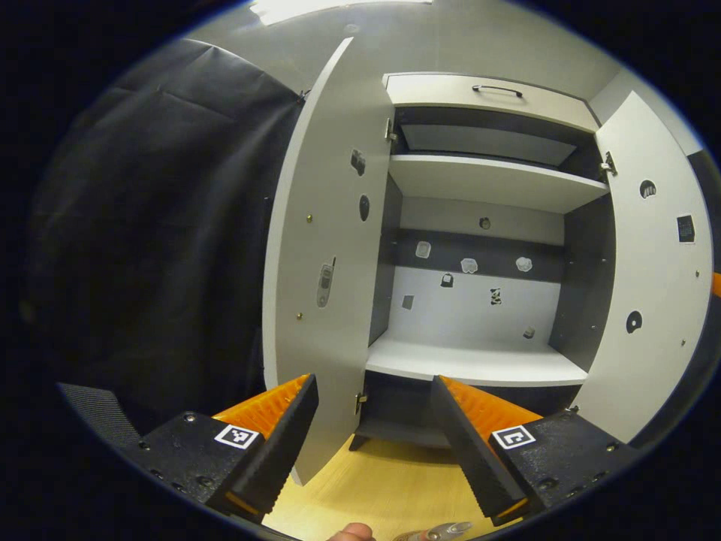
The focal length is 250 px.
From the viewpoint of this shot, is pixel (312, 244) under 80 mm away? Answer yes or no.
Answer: No
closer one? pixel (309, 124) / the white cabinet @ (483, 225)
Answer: pixel (309, 124)
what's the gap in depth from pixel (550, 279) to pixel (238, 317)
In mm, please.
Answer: 148
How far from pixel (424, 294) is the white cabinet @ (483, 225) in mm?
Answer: 263
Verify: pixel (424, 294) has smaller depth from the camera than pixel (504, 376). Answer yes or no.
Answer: No
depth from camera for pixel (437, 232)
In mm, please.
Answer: 611
